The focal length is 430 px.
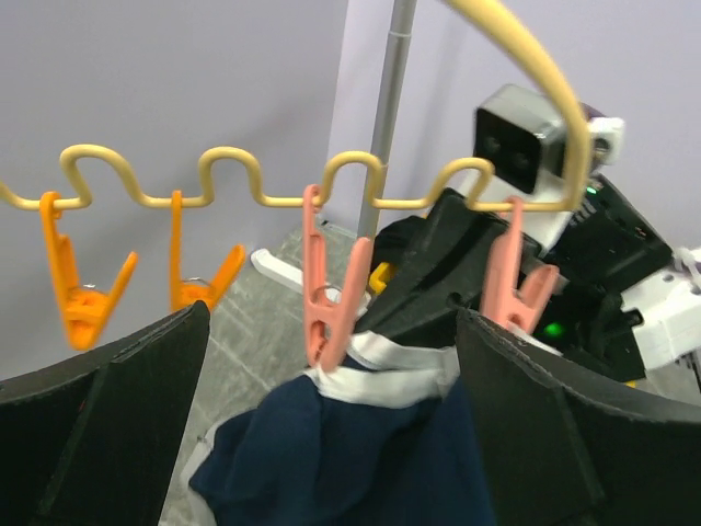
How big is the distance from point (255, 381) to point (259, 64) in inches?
15.89

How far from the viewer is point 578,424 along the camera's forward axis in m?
0.07

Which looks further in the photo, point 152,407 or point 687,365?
point 687,365

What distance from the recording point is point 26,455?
67 mm

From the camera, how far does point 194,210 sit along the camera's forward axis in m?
0.54

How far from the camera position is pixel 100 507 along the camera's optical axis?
3.42 inches

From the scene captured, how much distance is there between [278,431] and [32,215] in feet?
1.02

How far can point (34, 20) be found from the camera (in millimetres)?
303

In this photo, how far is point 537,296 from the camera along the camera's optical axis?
19.9cm

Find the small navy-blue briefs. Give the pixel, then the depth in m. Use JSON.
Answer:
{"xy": [351, 455], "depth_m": 0.184}

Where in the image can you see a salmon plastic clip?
(321, 297)

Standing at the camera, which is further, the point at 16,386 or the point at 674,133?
the point at 674,133

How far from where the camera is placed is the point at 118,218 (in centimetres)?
43.1

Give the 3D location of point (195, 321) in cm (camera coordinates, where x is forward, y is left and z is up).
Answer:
(13.6, 4.9, -1.8)

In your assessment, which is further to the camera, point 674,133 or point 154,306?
point 674,133

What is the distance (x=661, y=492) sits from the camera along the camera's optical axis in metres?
0.06

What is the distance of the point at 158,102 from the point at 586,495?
469 millimetres

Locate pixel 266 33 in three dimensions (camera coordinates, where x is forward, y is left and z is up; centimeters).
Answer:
(53.7, 10.4, 29.3)

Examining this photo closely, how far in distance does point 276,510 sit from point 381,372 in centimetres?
7.1
